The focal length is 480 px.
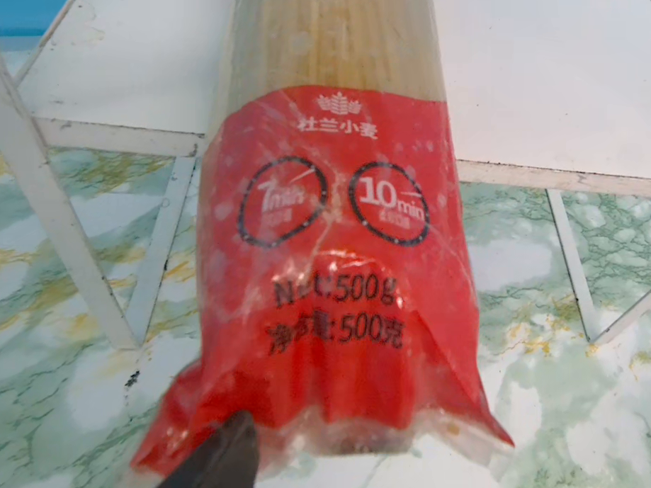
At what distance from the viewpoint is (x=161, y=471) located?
0.105 metres

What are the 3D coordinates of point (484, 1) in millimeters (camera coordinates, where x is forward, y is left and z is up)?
(221, -80, 117)

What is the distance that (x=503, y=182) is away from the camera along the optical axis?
0.568 feet

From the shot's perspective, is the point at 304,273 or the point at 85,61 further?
the point at 85,61

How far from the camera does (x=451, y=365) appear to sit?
0.345ft

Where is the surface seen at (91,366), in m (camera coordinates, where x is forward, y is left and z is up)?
(0.296, 0.112, -0.055)

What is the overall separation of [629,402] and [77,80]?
1.086ft

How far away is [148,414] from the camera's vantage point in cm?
28.6

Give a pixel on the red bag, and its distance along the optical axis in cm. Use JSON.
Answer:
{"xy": [332, 180], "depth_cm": 11.1}

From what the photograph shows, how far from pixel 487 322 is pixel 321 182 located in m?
0.238

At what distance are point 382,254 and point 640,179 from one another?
0.435 ft

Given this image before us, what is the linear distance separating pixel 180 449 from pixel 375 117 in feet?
0.255

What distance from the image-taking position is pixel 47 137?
16.8cm

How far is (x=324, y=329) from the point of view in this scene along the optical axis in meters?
0.103

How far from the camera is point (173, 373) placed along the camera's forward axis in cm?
29.5

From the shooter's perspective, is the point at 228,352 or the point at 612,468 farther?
the point at 612,468

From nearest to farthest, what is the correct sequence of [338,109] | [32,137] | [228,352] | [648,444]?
1. [228,352]
2. [338,109]
3. [32,137]
4. [648,444]

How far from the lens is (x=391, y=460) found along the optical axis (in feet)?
0.897
